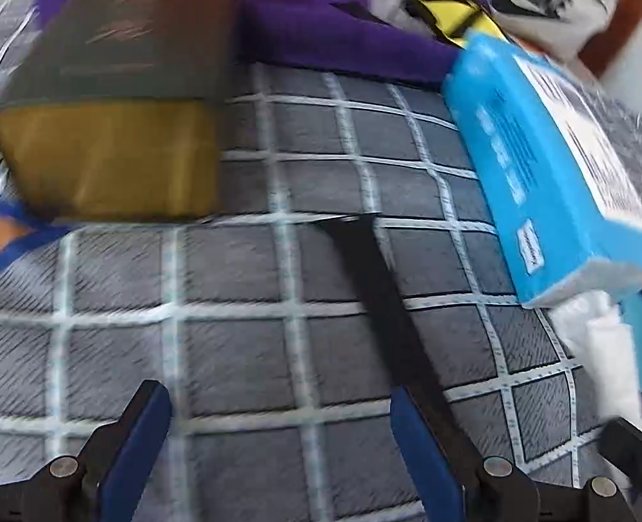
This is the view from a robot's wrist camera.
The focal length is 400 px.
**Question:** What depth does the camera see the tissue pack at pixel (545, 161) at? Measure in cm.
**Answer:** Depth: 15.7cm.

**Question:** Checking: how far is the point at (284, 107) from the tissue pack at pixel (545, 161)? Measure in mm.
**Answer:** Best guess: 131mm.

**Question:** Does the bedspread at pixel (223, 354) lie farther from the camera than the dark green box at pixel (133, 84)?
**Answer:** Yes.

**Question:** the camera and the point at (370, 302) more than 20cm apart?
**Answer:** No.

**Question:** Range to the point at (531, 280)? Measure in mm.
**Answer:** Estimated at 168mm.

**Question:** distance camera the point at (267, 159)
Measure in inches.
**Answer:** Maybe 6.9in.

